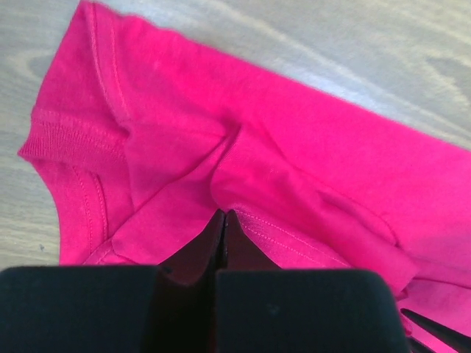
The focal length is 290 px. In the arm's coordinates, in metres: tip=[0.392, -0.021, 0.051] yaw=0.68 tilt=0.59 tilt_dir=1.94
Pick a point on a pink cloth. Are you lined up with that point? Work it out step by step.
Pink cloth: at (159, 130)
Where the gripper would land: (218, 192)
Error right in the picture ≈ -0.031 m
Error up in the picture ≈ 0.040 m
Picture right, in the arm's axes = (cos(yaw), sin(yaw)) = (cos(0.68), sin(0.68)) = (0.778, 0.629)
Picture up, in the arm's axes = (-sin(yaw), cos(yaw)) = (-0.629, 0.778)
Move = error right · picture right + error up · picture up = -0.031 · (0.778, 0.629) + 0.040 · (-0.629, 0.778) = (-0.049, 0.012) m
New position = tip + move = (0.392, -0.021) + (-0.049, 0.012) = (0.343, -0.009) m
Distance to move = √((-0.049)² + 0.012²) = 0.050 m
Lined up (within 0.02 m)? 0.050 ≥ 0.02, so no
